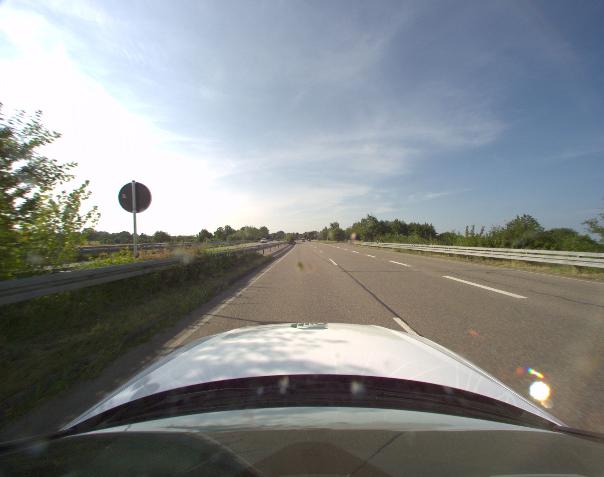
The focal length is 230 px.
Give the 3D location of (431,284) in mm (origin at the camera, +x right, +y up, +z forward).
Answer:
(4014, -1499, 7241)

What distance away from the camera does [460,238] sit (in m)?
20.3

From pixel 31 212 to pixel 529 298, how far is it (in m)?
9.42

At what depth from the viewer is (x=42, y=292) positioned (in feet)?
10.7

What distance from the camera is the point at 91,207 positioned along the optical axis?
3.88m

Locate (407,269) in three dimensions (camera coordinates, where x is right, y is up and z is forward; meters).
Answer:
(4.77, -1.51, 10.64)

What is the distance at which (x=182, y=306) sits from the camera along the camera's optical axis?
4603 mm

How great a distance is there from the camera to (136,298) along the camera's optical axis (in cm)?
489

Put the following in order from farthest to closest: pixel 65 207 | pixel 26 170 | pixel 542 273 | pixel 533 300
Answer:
pixel 542 273 → pixel 533 300 → pixel 65 207 → pixel 26 170

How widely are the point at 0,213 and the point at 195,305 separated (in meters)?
3.24

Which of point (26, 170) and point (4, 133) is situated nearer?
point (4, 133)

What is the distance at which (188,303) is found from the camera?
4.91m

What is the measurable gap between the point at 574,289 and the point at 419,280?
12.9 feet

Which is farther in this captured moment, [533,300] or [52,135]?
[533,300]

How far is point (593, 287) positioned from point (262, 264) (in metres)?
12.7

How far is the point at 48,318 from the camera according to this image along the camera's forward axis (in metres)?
3.35

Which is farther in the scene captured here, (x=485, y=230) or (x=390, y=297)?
(x=485, y=230)

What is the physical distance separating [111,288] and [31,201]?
230 centimetres

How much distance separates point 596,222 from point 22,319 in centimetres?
5666

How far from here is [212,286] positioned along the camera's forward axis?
6488 mm

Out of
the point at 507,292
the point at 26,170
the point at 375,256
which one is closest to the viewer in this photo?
the point at 26,170

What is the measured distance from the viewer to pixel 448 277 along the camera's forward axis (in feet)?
27.6

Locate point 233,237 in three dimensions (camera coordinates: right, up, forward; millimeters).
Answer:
(-25017, -245, 77576)
